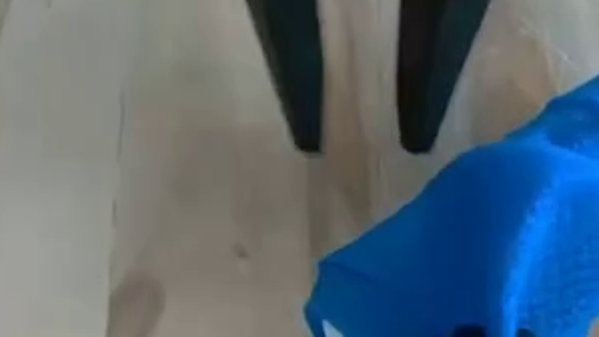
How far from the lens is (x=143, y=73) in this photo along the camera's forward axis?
0.181 metres

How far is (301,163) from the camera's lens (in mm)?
166

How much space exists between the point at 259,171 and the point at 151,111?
0.032 m

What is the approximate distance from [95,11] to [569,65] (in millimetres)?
132

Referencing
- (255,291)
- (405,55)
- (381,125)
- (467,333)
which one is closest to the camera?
(467,333)

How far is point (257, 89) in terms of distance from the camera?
0.178 metres

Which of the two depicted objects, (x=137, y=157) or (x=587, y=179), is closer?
(x=587, y=179)

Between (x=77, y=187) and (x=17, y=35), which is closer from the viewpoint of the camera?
(x=77, y=187)

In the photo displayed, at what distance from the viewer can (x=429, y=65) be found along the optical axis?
0.395 feet

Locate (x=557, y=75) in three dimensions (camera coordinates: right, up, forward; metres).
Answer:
(0.075, 0.027, 0.180)

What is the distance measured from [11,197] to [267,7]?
0.273 ft

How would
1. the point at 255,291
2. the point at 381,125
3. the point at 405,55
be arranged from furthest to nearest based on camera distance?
the point at 381,125, the point at 255,291, the point at 405,55

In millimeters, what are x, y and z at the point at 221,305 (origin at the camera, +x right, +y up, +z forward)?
(-16, -30, 146)

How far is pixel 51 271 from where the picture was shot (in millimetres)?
152

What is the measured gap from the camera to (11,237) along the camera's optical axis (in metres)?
0.156

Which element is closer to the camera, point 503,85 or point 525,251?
point 525,251

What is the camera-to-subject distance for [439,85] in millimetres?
122

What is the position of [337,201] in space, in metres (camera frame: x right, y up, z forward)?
(0.010, -0.008, 0.159)

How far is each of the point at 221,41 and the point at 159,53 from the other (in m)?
0.016

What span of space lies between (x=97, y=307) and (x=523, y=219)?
0.305 ft

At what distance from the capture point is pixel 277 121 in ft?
0.565

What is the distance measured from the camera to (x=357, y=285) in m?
0.123

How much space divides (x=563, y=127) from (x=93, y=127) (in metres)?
0.112
